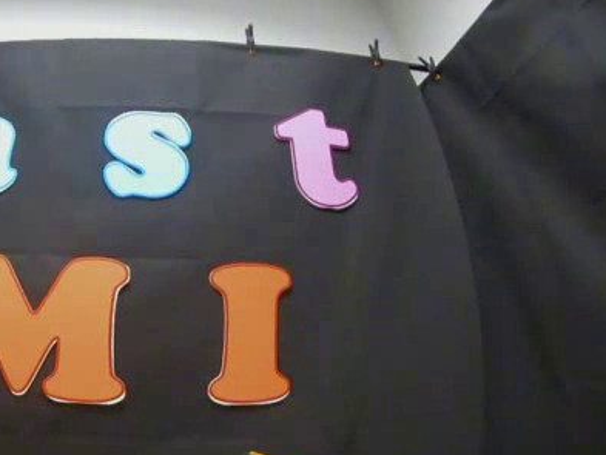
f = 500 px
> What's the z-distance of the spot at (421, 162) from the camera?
49.1 inches, roughly.
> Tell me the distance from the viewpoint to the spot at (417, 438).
The camera is 36.1 inches from the spot at (417, 438).
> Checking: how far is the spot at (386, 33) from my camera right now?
It's roughly 87.1 inches from the lens.
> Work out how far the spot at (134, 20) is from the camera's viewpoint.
67.0 inches from the camera.
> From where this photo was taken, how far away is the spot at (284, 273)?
It's roughly 38.4 inches from the lens.
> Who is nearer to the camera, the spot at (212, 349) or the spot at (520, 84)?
I'd say the spot at (212, 349).
